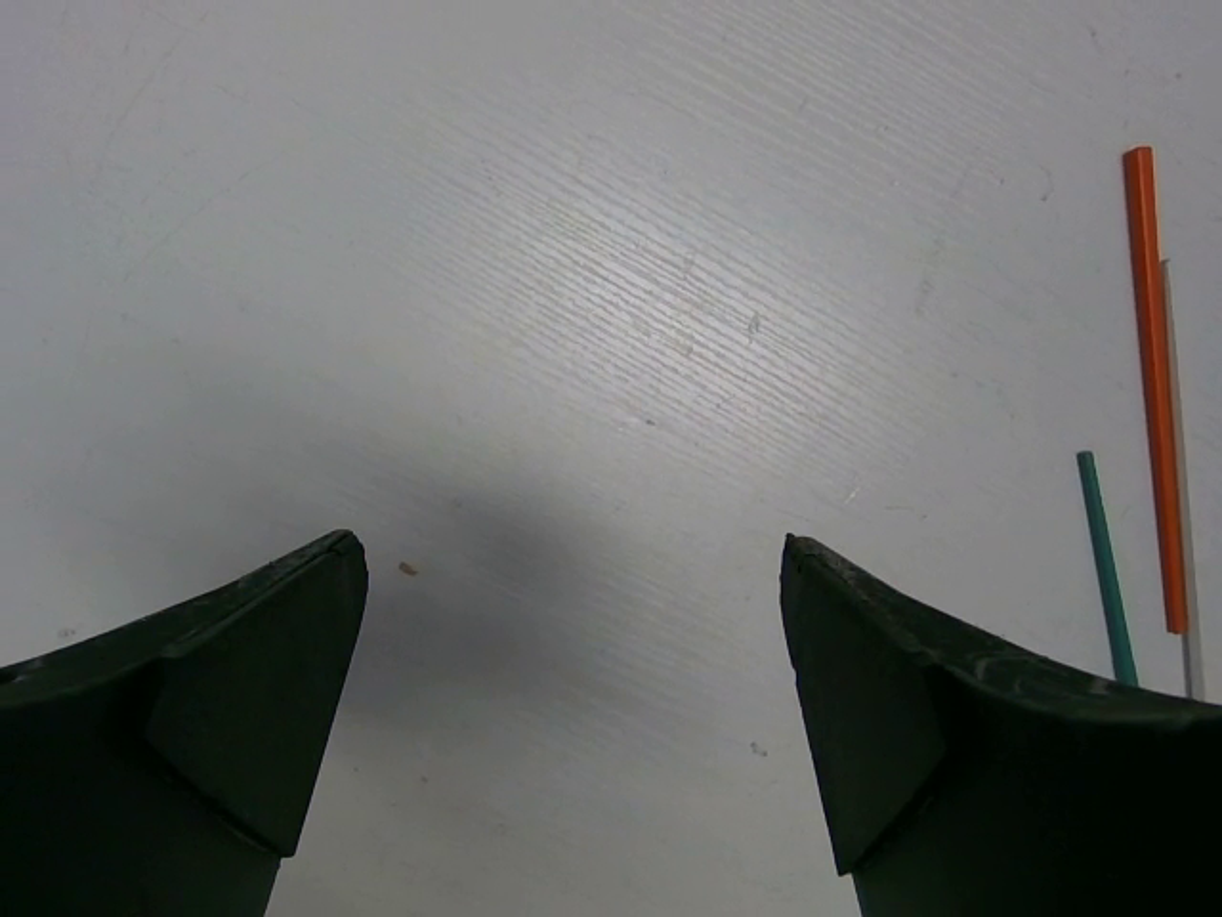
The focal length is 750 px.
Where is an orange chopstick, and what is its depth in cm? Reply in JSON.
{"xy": [1138, 161], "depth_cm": 27.0}
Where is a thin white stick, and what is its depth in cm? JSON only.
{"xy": [1194, 663], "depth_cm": 29.6}
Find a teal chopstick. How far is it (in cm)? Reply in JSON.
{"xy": [1104, 562], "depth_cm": 28.8}
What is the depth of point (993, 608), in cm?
28.7
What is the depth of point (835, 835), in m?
0.115
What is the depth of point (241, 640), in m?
0.099
